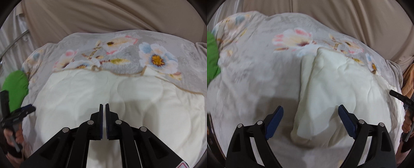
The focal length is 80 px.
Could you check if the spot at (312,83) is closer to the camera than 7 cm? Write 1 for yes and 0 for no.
0
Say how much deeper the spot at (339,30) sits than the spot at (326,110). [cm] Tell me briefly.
Around 33.2 cm, I think.
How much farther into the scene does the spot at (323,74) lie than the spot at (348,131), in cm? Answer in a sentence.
The spot at (323,74) sits 8.0 cm further back.
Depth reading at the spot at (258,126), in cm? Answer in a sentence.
It's roughly 6.0 cm from the lens.
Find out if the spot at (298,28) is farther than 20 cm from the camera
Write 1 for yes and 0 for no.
1
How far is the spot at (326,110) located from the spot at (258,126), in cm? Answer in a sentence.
The distance is about 9.7 cm.
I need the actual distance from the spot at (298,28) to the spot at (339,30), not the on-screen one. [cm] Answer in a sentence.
It comes to 30.2 cm.
